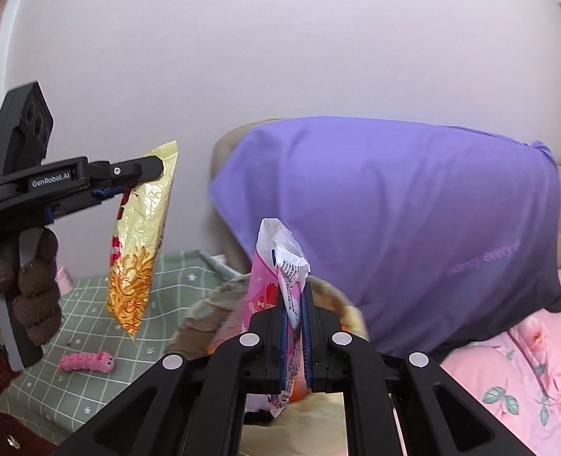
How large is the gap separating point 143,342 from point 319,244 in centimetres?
35.1

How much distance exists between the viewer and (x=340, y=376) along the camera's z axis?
2.55 inches

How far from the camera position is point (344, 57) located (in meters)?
0.370

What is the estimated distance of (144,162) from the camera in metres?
0.157

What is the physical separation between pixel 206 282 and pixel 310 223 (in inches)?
9.19

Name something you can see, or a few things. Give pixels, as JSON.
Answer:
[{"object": "basket", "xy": [211, 313]}, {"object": "green cloth", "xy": [91, 381]}]

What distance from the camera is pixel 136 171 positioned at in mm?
153

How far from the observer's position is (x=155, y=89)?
0.356 m

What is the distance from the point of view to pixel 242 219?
388 millimetres

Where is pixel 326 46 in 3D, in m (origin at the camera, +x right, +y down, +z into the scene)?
(0.079, -0.332, 0.358)

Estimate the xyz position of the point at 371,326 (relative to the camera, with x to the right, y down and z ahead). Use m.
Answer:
(0.171, 0.186, 0.421)

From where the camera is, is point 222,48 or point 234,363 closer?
point 234,363

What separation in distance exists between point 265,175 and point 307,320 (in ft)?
0.962

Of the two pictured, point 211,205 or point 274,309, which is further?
point 211,205

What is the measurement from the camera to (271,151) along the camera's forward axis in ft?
1.173

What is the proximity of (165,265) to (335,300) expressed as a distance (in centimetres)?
35.8

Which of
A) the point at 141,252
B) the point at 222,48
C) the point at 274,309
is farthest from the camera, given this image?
the point at 222,48

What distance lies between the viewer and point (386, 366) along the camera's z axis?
68 millimetres
